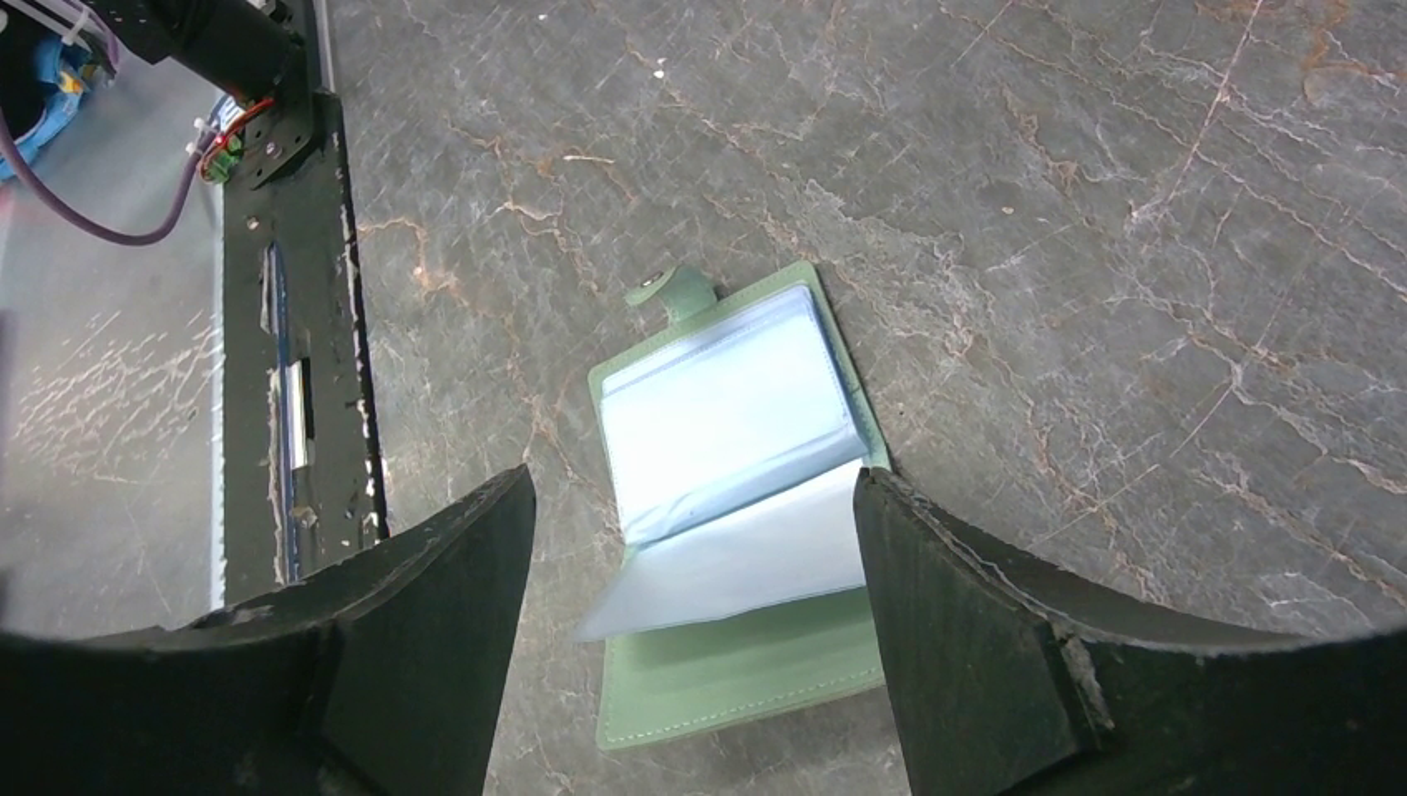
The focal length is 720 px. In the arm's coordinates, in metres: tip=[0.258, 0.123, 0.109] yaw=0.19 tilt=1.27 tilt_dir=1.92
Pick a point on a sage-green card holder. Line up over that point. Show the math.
Sage-green card holder: at (705, 675)
Spot straight below the gripper: (812, 535)
Offset right in the image ≈ -0.031 m
Offset up in the image ≈ -0.041 m
Image right, in the arm's axes = (cos(yaw), sin(yaw)) = (cos(0.19), sin(0.19)) = (0.982, 0.189)
Image up, in the arm's axes = (-sin(yaw), cos(yaw)) = (-0.189, 0.982)
Move = offset right × image right + offset up × image up = -0.031 × (0.982, 0.189) + (-0.041) × (-0.189, 0.982) = (-0.023, -0.046) m
Goal = tip + move = (0.258, 0.123) + (-0.023, -0.046) = (0.235, 0.077) m
Distance to move = √((-0.023)² + (-0.046)²) = 0.051 m
Lined up before moving (within 0.02 m)? 0.051 ≥ 0.02, so no
